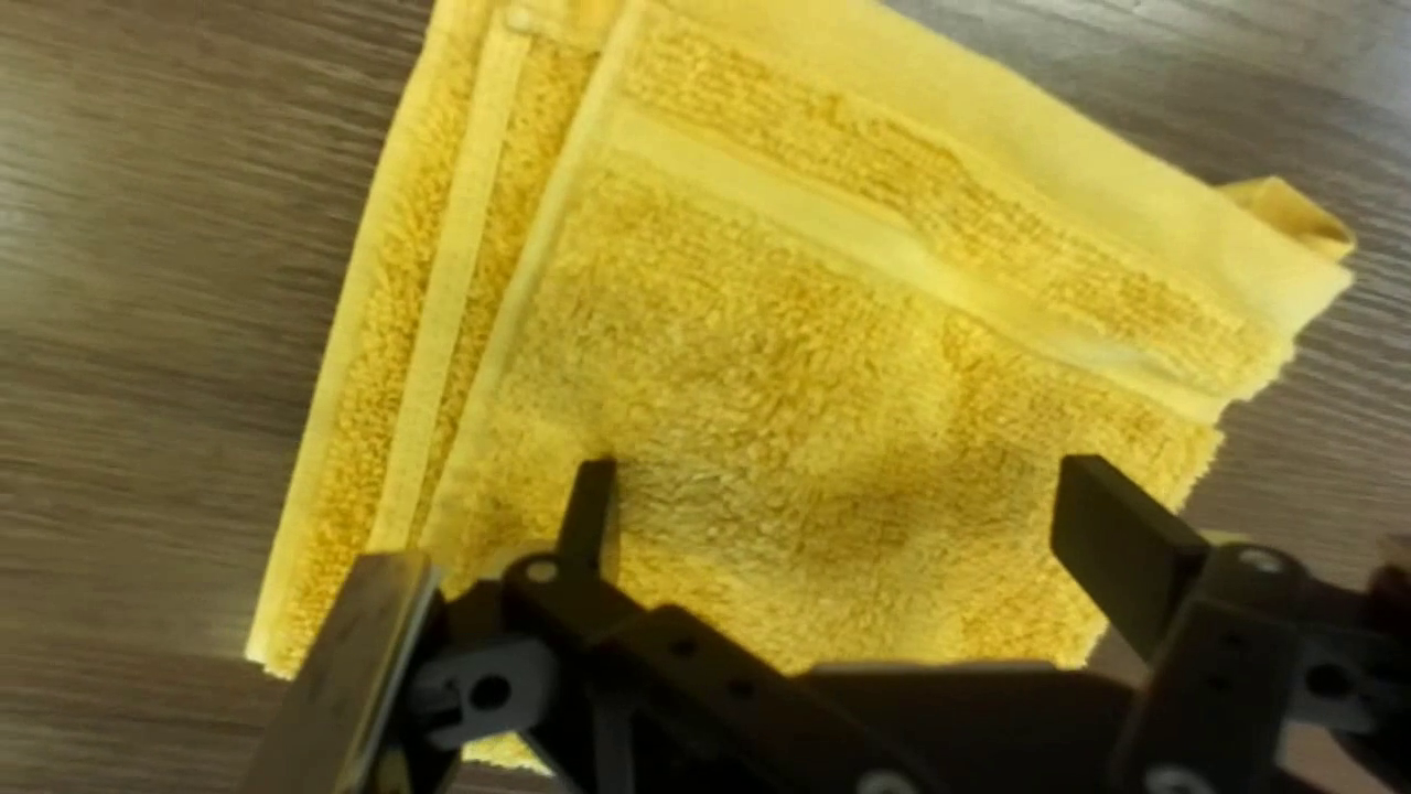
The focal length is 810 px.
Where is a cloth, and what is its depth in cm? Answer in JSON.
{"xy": [773, 330], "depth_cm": 15.6}
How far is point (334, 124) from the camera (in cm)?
14.8
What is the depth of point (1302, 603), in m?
0.108
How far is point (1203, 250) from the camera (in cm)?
15.8
